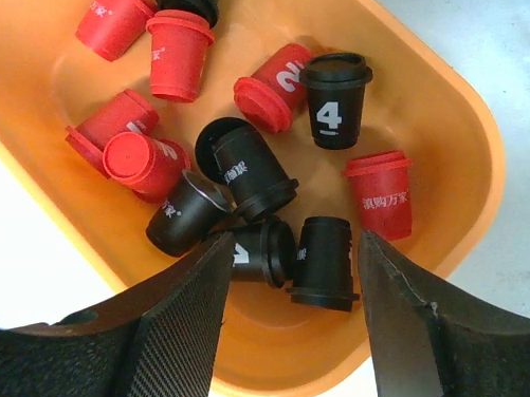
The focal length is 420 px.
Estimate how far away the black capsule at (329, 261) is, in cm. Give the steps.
Physical size ≈ 4.4 cm
Edge pixels: (320, 308), (338, 218)
Apparent size = √((338 - 320)² + (308 - 218)²) = 92 px
Distance = focal length · physical size / apparent size = 420 · 4.4 / 92 = 20.1 cm
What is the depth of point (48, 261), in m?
0.23
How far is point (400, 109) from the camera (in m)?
0.22
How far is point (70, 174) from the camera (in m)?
0.20
